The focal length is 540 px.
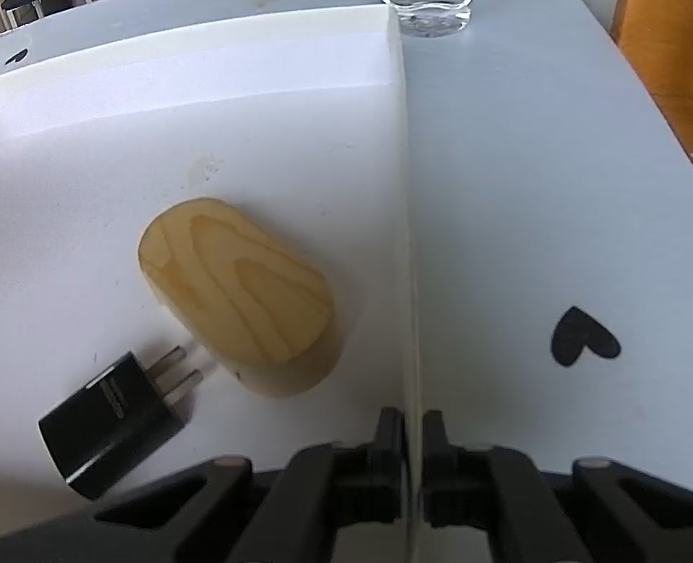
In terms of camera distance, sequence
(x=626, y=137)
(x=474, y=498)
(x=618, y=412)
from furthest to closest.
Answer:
(x=626, y=137)
(x=618, y=412)
(x=474, y=498)

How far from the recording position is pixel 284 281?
181 mm

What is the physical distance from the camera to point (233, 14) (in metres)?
0.392

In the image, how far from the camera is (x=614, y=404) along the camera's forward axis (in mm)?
165

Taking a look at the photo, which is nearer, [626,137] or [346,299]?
[346,299]

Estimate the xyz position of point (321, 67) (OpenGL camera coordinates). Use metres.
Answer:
(-0.016, 0.120, -0.286)

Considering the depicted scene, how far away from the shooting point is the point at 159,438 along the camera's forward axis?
165 mm

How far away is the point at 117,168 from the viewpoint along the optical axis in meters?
0.273

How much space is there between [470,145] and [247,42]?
0.136 metres

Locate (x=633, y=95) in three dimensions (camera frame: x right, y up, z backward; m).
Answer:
(0.166, 0.112, -0.272)

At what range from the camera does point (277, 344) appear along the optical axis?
0.167 meters

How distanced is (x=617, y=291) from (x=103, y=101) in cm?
30.6

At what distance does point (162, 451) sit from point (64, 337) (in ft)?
0.247

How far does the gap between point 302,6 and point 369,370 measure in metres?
0.322

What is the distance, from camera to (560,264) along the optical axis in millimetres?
204

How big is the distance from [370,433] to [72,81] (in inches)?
10.95

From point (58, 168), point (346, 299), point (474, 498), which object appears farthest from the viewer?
point (58, 168)

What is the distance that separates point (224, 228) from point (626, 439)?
0.162m

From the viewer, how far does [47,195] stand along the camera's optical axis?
0.886 feet

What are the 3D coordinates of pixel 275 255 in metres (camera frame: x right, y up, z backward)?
(-0.025, 0.009, -0.188)

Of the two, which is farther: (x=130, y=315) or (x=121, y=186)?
(x=121, y=186)

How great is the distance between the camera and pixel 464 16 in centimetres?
32.5

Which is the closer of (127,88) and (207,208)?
(207,208)
